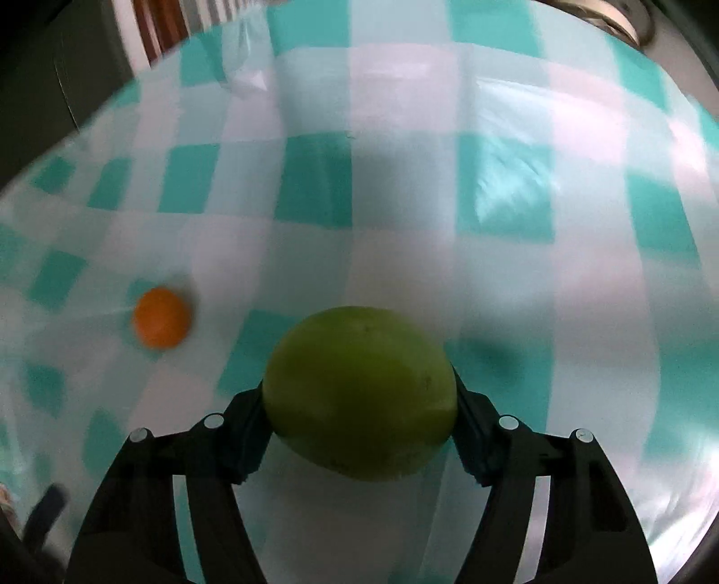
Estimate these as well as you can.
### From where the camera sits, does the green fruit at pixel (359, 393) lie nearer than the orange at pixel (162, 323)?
Yes.

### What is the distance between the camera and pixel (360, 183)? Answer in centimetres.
15 cm.

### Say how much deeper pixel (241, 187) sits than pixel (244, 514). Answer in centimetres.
8 cm.

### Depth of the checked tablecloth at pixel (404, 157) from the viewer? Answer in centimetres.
14 cm.

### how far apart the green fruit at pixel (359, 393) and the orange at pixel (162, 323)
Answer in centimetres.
14 cm.

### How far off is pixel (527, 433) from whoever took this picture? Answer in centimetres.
6 cm.

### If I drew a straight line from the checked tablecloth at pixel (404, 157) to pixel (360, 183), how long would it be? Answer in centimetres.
3 cm.

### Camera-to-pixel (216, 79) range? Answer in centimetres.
14 cm.

